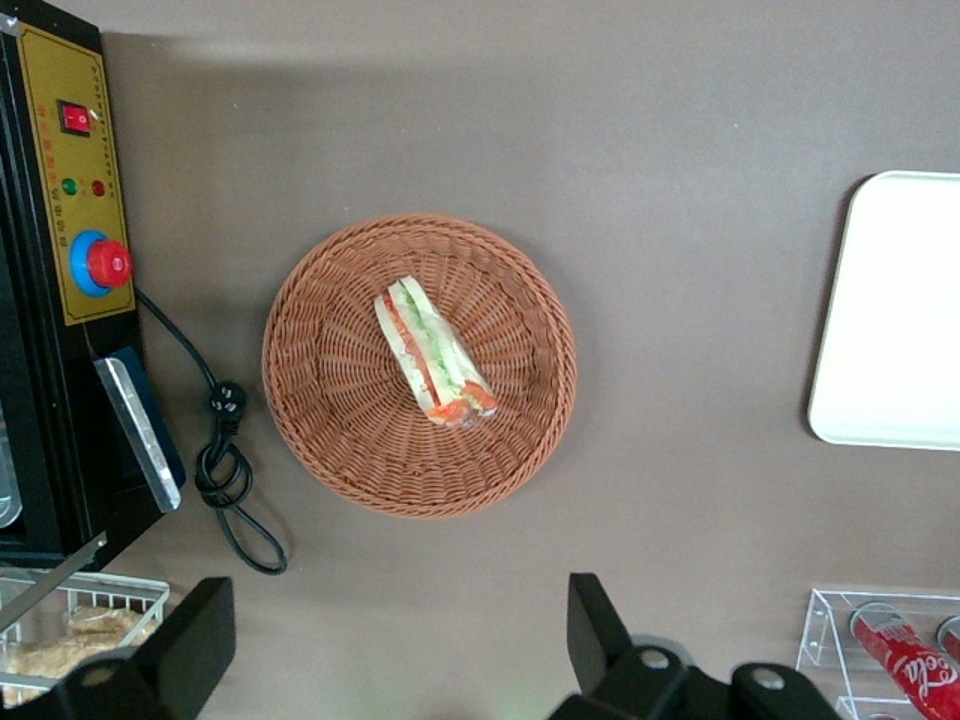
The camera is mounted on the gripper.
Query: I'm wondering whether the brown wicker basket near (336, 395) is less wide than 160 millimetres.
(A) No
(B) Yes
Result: A
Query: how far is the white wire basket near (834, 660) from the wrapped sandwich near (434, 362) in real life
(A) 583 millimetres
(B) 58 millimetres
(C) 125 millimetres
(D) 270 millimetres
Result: A
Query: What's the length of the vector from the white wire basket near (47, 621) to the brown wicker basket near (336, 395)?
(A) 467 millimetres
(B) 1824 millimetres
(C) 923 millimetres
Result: A
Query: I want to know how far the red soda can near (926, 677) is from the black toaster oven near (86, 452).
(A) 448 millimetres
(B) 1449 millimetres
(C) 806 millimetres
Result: C
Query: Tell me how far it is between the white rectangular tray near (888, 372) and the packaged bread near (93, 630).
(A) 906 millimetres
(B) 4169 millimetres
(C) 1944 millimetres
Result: A
